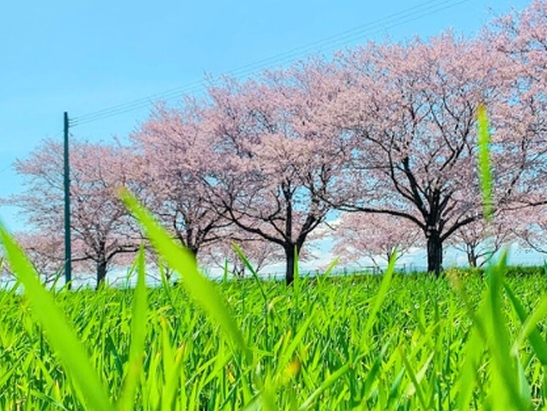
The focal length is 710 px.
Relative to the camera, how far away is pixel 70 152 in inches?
1338

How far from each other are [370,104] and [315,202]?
5.06 meters

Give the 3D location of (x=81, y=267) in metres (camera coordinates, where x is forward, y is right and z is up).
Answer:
(36.88, -9.87, -3.19)

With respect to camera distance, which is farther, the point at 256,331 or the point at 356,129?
the point at 356,129

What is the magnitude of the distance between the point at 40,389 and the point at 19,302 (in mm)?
968

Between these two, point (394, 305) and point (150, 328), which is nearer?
point (150, 328)

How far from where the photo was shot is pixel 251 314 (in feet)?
7.20

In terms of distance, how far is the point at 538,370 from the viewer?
1.46 meters

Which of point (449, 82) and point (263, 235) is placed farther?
point (263, 235)

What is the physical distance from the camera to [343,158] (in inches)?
983

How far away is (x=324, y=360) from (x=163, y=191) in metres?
28.4

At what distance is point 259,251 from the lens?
134 feet

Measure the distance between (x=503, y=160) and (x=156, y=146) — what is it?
14.6 meters

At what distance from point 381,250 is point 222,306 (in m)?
41.7

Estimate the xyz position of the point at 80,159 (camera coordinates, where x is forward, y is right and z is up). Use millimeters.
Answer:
(33720, -9042, 2147)

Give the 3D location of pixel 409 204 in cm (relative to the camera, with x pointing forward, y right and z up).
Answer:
(2787, 538, 5)

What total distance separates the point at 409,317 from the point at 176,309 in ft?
2.65

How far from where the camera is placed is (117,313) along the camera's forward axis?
2.41 m

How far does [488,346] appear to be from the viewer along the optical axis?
286 mm

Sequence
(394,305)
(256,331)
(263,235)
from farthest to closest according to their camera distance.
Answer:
(263,235)
(394,305)
(256,331)

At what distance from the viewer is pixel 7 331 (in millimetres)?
1987

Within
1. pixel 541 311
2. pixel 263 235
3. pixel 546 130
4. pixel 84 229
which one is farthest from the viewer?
pixel 84 229

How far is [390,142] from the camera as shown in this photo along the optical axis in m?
23.9
